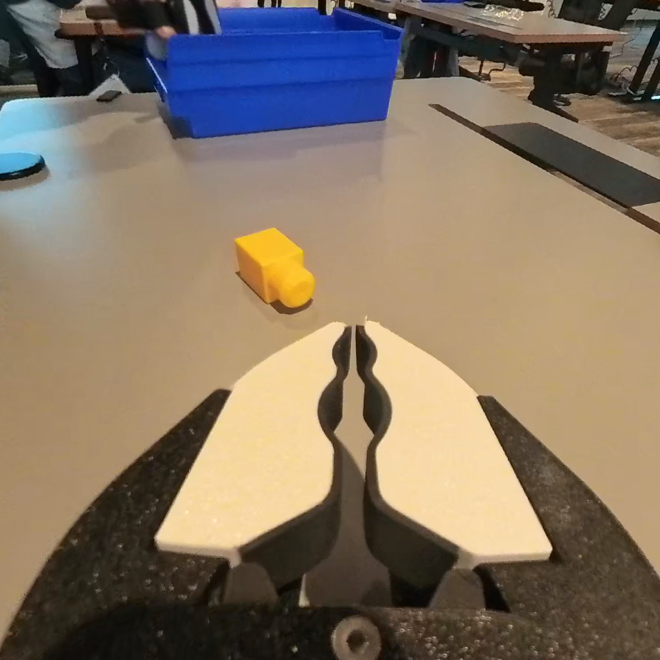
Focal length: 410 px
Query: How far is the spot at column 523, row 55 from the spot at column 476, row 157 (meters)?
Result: 2.626
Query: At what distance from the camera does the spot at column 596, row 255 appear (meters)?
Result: 0.338
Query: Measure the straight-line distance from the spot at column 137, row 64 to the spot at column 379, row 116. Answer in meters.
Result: 1.449
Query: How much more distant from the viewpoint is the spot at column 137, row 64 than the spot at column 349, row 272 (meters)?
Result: 1.305
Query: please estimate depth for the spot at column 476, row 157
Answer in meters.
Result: 0.501
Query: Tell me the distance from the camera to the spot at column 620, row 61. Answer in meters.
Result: 4.627
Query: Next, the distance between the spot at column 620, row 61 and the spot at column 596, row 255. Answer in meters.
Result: 6.032
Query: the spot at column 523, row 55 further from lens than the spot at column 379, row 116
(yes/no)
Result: yes
